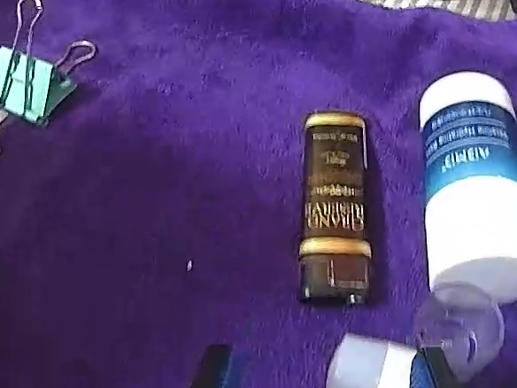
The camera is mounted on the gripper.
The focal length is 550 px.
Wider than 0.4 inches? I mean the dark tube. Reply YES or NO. YES
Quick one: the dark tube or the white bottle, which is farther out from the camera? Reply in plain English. The dark tube is more distant.
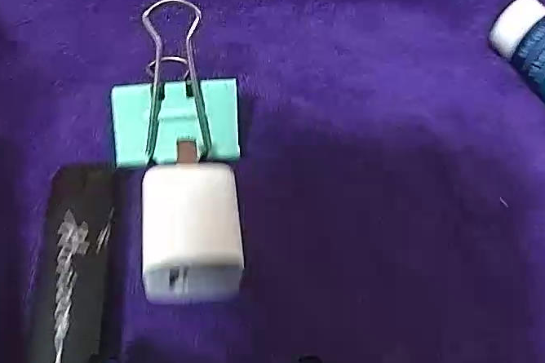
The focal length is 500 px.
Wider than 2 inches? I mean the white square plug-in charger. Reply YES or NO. NO
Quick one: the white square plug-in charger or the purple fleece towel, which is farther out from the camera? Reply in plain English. The purple fleece towel is more distant.
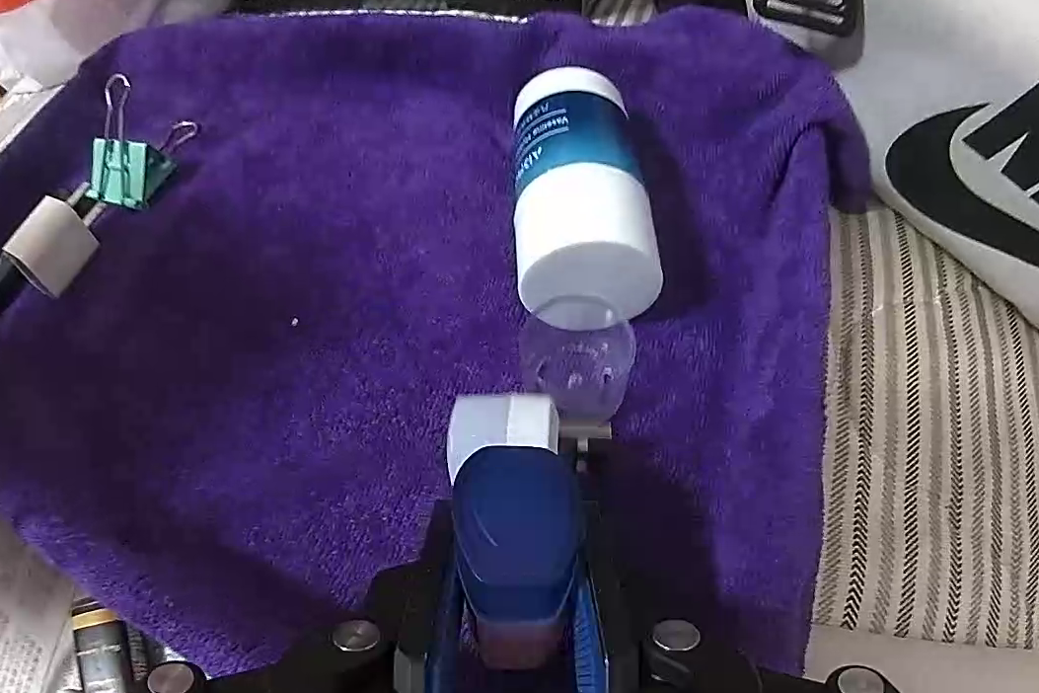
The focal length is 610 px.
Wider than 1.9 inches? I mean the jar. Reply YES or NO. NO
